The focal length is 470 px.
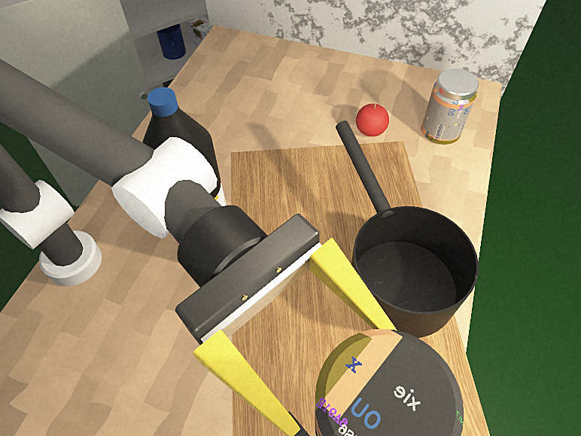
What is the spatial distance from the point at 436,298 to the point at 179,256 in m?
0.455

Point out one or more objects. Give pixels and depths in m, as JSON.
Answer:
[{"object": "jar", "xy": [449, 105], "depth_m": 0.804}, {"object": "pot", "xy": [410, 256], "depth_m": 0.745}]

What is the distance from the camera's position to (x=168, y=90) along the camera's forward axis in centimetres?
51.6

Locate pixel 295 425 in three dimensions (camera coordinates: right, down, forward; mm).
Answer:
(3, 142, 319)

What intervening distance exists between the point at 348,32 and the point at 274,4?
0.172 m

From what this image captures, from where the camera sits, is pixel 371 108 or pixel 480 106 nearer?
pixel 371 108

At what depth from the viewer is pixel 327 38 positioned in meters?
1.039

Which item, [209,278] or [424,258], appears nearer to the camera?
[209,278]

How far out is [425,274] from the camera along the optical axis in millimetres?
726

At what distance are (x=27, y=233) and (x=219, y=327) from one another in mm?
386

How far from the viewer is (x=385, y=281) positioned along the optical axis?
72.0cm

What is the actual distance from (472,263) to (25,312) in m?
0.658

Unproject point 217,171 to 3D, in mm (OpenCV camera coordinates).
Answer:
(-96, -61, 610)

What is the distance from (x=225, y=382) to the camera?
1.102 feet

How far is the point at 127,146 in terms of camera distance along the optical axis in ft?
1.372

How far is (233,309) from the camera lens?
0.357 metres

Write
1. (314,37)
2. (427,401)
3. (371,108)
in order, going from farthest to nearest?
(314,37) > (371,108) > (427,401)

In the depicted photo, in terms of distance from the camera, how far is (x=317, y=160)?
868 mm
